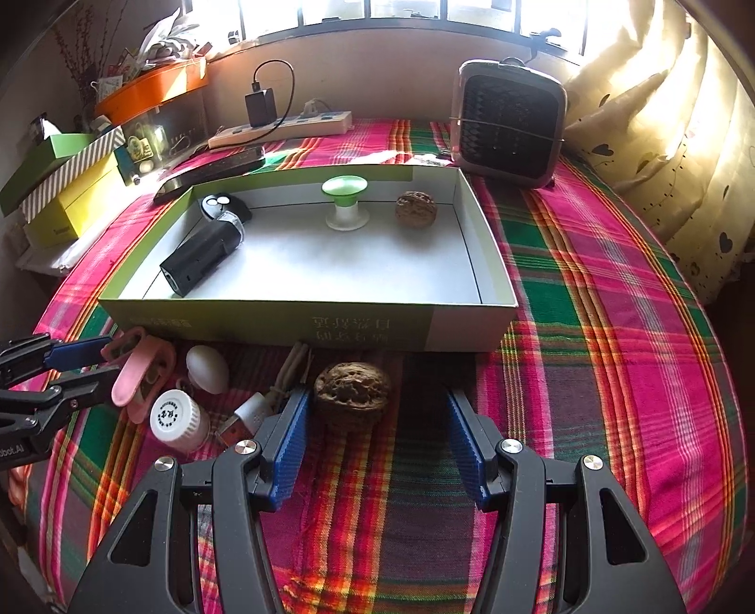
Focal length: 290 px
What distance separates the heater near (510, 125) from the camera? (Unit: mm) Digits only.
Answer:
216
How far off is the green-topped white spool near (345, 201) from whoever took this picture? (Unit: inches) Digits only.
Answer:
7.6
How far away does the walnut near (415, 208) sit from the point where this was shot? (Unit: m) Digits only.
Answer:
0.190
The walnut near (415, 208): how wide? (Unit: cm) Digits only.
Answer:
2.9
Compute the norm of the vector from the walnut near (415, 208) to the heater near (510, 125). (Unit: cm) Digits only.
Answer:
15.4
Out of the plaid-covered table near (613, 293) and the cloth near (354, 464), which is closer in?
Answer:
cloth
